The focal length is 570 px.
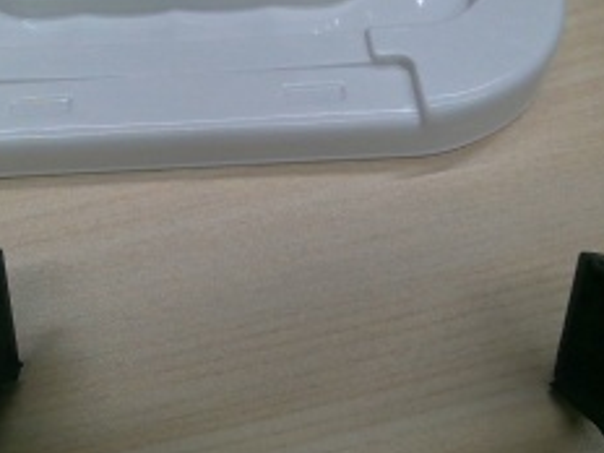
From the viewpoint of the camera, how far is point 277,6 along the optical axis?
130 millimetres

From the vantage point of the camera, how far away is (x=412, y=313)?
106mm

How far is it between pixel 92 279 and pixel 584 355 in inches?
3.22

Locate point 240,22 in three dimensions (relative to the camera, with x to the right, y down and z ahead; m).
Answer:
(-0.014, -0.046, 0.128)

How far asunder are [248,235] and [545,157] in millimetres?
65

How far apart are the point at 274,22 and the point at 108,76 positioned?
4.1 centimetres

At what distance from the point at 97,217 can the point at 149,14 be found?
0.05 m

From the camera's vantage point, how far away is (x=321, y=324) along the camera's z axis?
0.10m

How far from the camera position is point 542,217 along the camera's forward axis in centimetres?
11.9

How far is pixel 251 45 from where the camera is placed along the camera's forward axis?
0.401ft

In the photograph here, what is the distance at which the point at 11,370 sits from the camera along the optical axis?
8.7cm

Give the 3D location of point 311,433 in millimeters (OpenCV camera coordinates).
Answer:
(1, 35, 94)

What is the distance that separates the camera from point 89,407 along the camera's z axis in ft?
0.30

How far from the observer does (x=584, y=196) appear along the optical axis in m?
0.12

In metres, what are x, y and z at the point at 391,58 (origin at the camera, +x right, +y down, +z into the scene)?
(0.018, -0.034, 0.120)

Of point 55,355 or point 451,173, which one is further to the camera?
point 451,173

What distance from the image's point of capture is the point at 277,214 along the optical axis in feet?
0.37

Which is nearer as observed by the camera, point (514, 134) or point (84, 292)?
point (84, 292)

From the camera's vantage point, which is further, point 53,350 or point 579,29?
point 579,29

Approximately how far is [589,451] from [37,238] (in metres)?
0.10

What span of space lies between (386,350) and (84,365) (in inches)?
2.11
